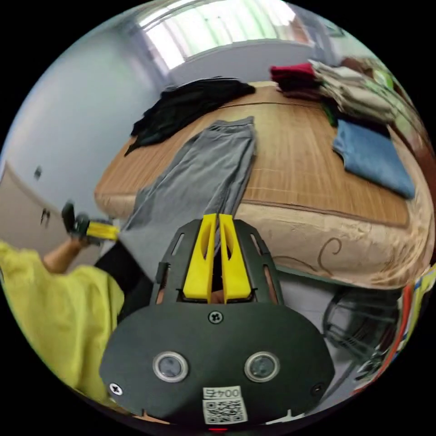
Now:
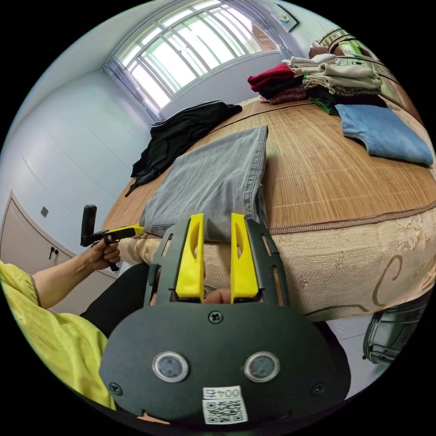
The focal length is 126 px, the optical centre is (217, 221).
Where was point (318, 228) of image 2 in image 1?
[285, 206]
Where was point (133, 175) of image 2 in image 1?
[133, 134]
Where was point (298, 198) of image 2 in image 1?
[278, 186]
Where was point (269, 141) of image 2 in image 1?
[271, 135]
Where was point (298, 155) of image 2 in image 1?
[289, 155]
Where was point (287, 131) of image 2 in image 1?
[288, 131]
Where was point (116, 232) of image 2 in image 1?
moved
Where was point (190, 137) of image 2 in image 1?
[201, 108]
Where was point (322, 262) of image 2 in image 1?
[282, 225]
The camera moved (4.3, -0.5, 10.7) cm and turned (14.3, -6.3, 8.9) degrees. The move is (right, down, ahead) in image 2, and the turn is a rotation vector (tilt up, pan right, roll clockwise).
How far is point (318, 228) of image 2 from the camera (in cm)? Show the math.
In image 1: (285, 206)
Lens distortion: too large to triangulate
Estimated depth ≈ 12.9 cm
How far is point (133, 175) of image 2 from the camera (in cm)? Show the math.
In image 1: (133, 134)
Lens distortion: too large to triangulate
Estimated depth ≈ 119.1 cm
